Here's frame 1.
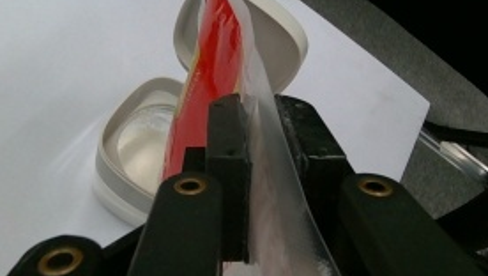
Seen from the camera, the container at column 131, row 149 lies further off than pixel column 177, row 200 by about 25.1 cm.
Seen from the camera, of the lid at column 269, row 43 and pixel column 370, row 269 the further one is the lid at column 269, row 43.
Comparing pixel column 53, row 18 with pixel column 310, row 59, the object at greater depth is pixel column 310, row 59.
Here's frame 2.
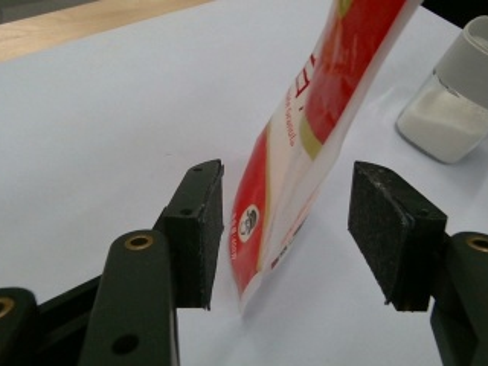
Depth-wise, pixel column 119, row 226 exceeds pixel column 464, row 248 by 14.8 cm.
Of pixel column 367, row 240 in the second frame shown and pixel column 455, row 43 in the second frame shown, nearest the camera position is pixel column 367, row 240 in the second frame shown.
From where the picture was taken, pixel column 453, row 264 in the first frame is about 5.8 cm away.
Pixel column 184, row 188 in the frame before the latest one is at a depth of 7.5 cm.
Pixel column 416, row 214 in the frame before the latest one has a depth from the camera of 6.8 cm.
